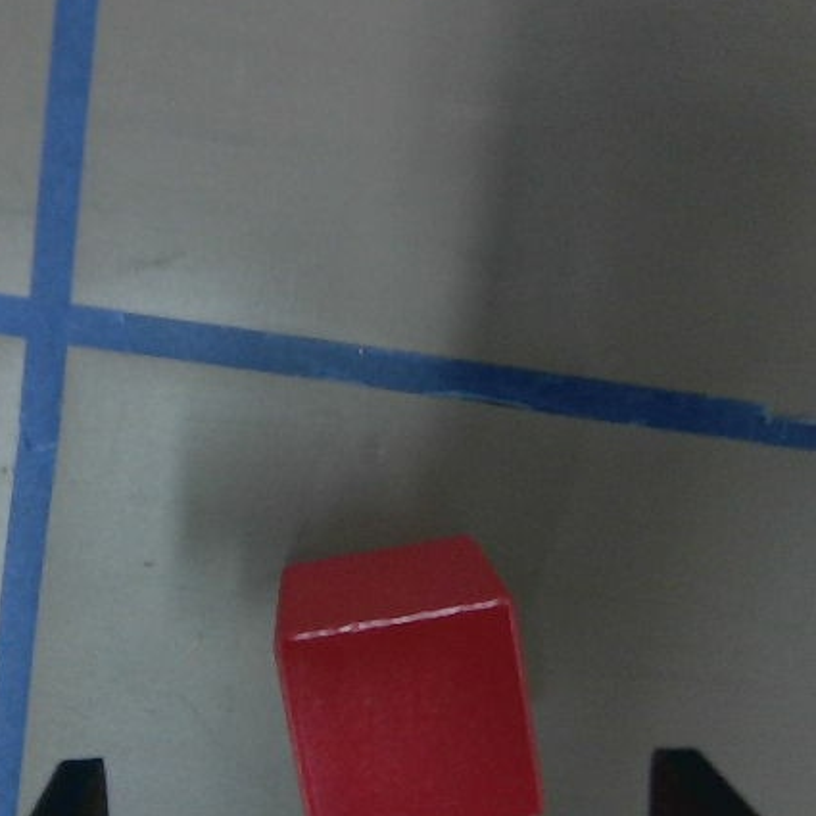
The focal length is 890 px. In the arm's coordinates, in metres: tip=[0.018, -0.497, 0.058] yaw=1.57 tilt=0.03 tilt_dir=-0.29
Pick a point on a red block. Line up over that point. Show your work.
Red block: at (398, 642)
Going straight down, the gripper lands at: (366, 726)
Gap right in the picture ~ 0.007 m
Gap up in the picture ~ 0.018 m
Picture right, in the arm's axes = (cos(yaw), sin(yaw)) = (cos(1.57), sin(1.57)) = (0.001, 1.000)
Picture up, in the arm's axes = (-sin(yaw), cos(yaw)) = (-1.000, 0.001)
Move = gap right * picture right + gap up * picture up = 0.007 * (0.001, 1.000) + 0.018 * (-1.000, 0.001) = (-0.018, 0.007) m
New position = tip + move = (0.018, -0.497) + (-0.018, 0.007) = (0.000, -0.490) m
Distance to move = sqrt((-0.018)**2 + 0.007**2) = 0.019 m
Lined up before moving (within 0.02 m)? 0.019 < 0.02, so yes
